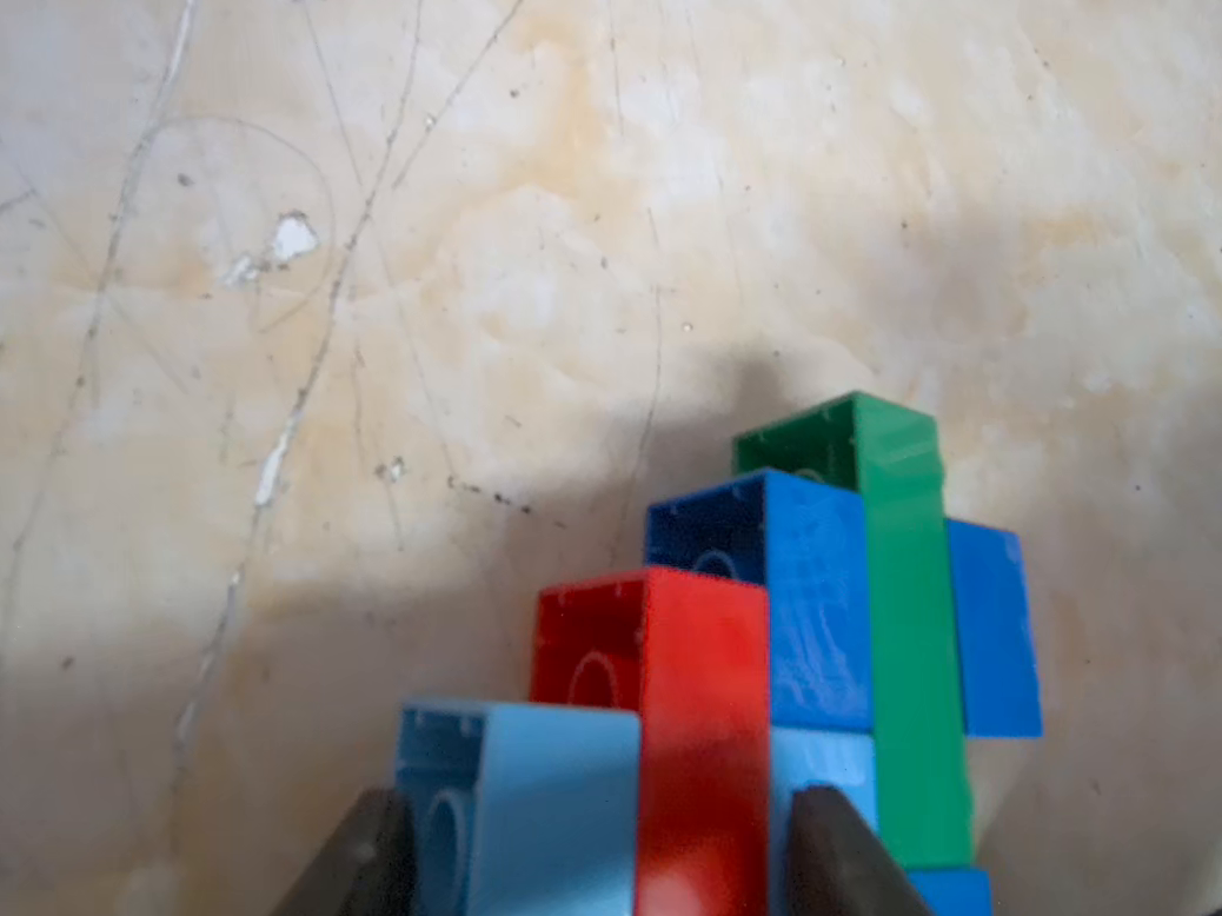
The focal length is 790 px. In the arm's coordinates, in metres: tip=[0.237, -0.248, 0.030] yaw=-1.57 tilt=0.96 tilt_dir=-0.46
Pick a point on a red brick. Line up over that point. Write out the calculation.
Red brick: pixel (688, 699)
Where the gripper would land: (596, 832)
Offset right in the image ~ 0.005 m
Offset up in the image ~ 0.014 m
Image right, in the arm's axes = (cos(yaw), sin(yaw)) = (cos(-1.57), sin(-1.57)) = (0.001, -1.000)
Image up, in the arm's axes = (-sin(yaw), cos(yaw)) = (1.000, 0.001)
Move = offset right * image right + offset up * image up = 0.005 * (0.001, -1.000) + 0.014 * (1.000, 0.001) = (0.014, -0.005) m
Target = tip + move = (0.237, -0.248) + (0.014, -0.005) = (0.251, -0.253) m
Length of the move = sqrt(0.014**2 + (-0.005)**2) = 0.015 m
Already lined up (within 0.02 m)? 0.015 < 0.02, so yes
